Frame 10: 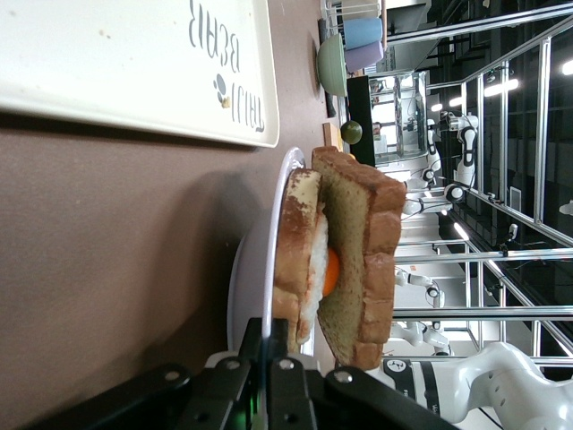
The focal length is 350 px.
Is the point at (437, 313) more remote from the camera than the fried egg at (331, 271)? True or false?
true
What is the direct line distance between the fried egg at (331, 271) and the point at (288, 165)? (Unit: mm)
roughly 70 mm
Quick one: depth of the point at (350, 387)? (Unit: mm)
roughly 105 mm
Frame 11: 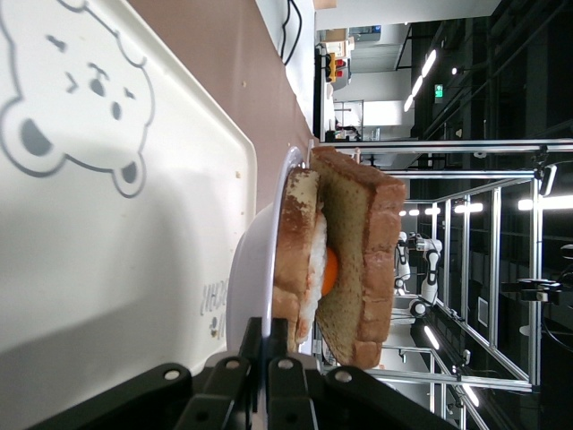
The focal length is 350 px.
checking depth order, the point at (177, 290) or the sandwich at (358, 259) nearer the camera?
the sandwich at (358, 259)
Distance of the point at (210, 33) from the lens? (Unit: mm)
roughly 362 mm
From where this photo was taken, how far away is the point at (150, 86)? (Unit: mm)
roughly 249 mm
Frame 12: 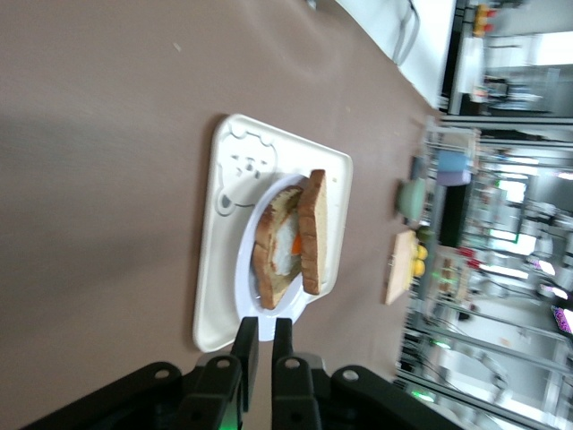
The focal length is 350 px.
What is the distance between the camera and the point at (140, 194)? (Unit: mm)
roughly 297 mm
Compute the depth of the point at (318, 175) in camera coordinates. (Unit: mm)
roughly 452 mm
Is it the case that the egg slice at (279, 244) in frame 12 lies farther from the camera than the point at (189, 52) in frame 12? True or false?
true
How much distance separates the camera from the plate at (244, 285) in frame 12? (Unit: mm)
roughly 393 mm
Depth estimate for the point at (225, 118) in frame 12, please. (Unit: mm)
roughly 367 mm
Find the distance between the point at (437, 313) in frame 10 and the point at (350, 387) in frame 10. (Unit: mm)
roughly 1393 mm
